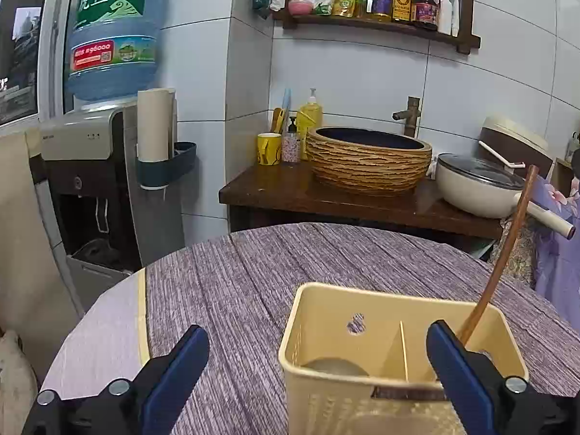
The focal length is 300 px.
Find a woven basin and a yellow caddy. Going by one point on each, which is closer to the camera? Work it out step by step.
Woven basin: pixel (368, 160), depth ≈ 71.2 cm
Yellow caddy: pixel (364, 427), depth ≈ 15.7 cm
Compare the depths: 15.7 < 71.2
Answer: yellow caddy
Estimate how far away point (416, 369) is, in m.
0.211
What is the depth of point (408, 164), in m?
0.728
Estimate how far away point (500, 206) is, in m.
0.679
